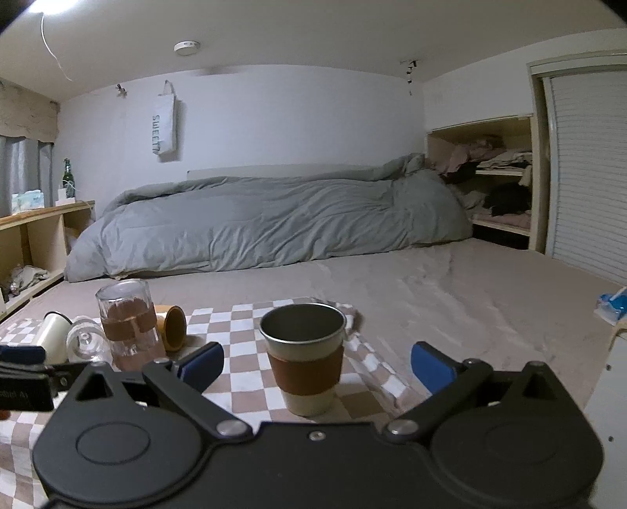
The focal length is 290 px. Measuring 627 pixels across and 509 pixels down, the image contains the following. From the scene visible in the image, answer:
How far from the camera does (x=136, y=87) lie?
3.503ft

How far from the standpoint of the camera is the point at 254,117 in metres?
1.312

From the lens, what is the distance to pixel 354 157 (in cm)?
151.3

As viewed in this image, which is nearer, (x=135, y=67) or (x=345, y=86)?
(x=135, y=67)

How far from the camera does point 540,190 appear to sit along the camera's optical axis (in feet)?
2.957

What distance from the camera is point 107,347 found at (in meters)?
0.327

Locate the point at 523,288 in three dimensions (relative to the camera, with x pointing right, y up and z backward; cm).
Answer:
(59.6, -5.1, -70.0)

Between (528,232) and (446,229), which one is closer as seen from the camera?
(528,232)

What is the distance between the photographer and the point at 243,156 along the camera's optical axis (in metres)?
1.358

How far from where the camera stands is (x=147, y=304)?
0.304 metres

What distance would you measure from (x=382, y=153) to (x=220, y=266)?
110.1cm

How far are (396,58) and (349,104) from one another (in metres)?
0.379

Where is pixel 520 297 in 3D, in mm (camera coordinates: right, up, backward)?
(546, -72, -655)

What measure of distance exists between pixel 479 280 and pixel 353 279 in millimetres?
409

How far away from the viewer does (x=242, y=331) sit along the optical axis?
44.8 centimetres

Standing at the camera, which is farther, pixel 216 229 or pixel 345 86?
pixel 345 86

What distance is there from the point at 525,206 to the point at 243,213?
4.411 ft

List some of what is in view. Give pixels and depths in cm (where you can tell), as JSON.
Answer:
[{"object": "checkered cloth", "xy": [243, 376], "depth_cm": 34.1}, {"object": "beige mattress", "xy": [470, 289], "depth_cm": 75.4}, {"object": "blue-and-white packet", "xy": [611, 305]}, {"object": "brown sleeve", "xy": [305, 377], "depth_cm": 25.2}, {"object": "grey duvet", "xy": [266, 223], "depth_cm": 113.8}]
